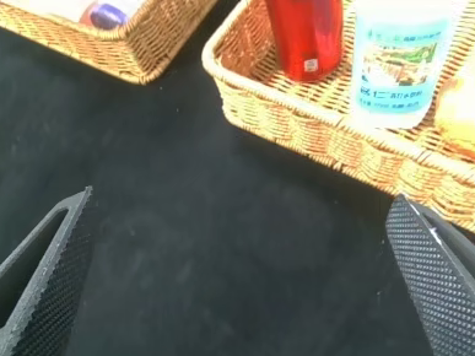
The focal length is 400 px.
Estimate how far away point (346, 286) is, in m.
0.287
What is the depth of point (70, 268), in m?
0.107
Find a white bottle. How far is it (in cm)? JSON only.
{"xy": [405, 28], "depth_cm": 22.6}
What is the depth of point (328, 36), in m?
0.319
